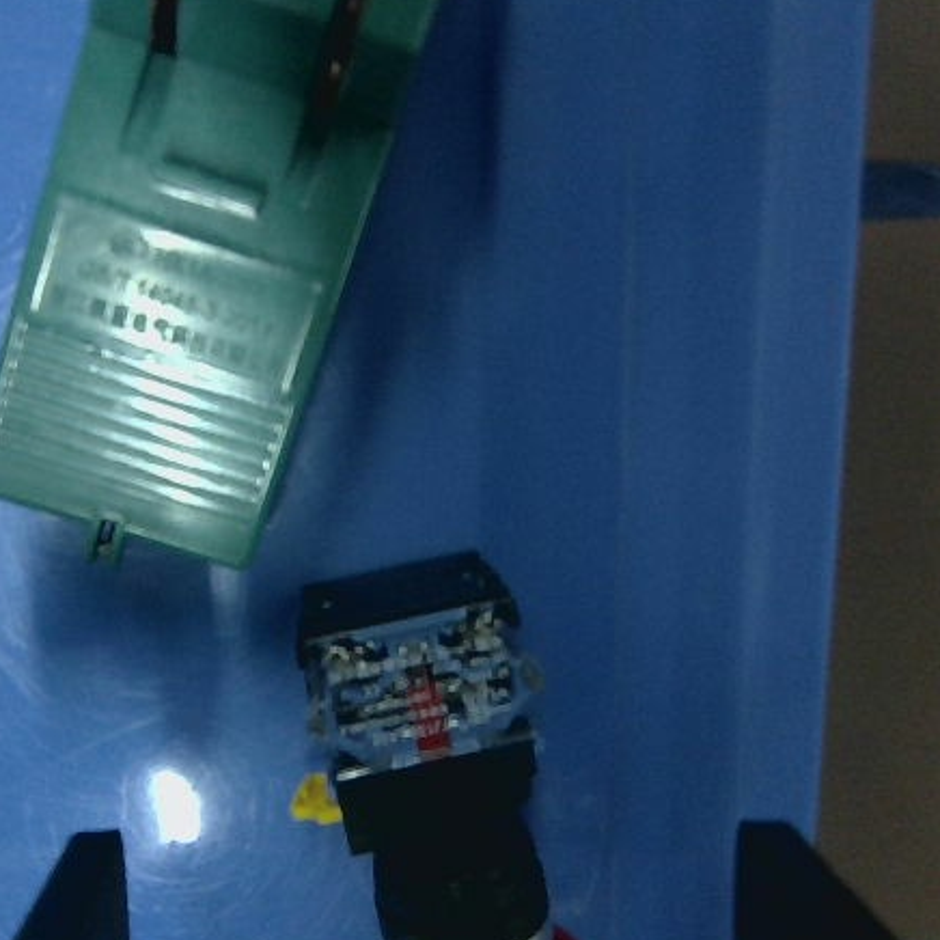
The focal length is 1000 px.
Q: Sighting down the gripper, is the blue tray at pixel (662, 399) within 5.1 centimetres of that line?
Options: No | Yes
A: No
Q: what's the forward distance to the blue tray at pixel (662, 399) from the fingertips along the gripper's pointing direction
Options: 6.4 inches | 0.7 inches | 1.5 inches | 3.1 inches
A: 0.7 inches
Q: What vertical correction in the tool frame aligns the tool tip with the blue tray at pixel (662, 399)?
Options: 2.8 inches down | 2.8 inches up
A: 2.8 inches up
